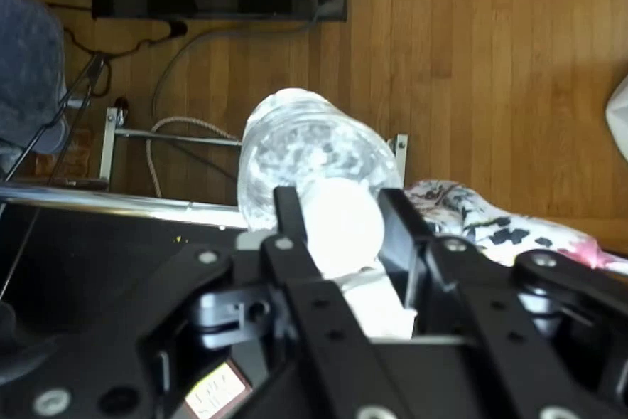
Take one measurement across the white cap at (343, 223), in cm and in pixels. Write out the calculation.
Physical span: about 3.2 cm
Opposite edges: (336, 178), (351, 273)
Apparent span = sqrt((351 - 336)^2 + (273 - 178)^2) = 96 px
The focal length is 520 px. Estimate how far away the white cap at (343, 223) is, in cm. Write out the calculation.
Distance from the camera = focal length * physical span / apparent span = 520 * 3.2 / 96 = 17.3 cm
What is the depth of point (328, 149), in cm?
20.1
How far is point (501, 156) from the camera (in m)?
1.380
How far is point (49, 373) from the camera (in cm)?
8.6
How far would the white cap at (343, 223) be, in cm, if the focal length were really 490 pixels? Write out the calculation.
Distance from the camera = focal length * physical span / apparent span = 490 * 3.2 / 96 = 16.3 cm
